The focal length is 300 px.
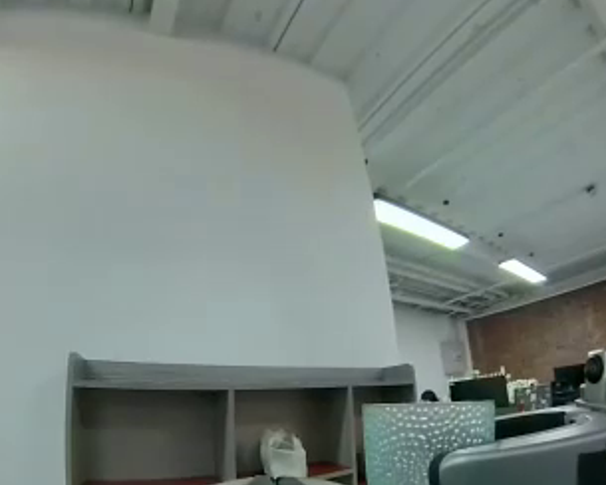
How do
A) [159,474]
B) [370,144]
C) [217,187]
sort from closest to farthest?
[159,474], [217,187], [370,144]

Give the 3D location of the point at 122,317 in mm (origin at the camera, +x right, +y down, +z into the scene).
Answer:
(-415, 153, 601)

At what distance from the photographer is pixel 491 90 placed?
1775 millimetres

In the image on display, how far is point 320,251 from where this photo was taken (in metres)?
1.00

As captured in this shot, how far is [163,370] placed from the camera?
1.874 feet

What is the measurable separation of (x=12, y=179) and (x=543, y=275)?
476.5 cm

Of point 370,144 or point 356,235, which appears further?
point 370,144

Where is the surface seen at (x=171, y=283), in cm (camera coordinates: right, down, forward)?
(-32.5, 9.0, 70.2)

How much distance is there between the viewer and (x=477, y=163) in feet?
7.70

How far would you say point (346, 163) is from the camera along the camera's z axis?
4.318ft

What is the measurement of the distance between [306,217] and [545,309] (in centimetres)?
501.5

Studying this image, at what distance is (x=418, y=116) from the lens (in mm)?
1995

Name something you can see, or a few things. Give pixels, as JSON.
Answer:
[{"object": "shelf", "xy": [233, 432]}]

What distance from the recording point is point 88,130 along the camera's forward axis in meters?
0.79

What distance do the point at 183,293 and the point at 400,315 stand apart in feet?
13.46

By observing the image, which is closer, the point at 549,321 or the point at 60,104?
the point at 60,104

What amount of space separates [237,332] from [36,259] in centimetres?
53.0

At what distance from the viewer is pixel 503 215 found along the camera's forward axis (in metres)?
2.96
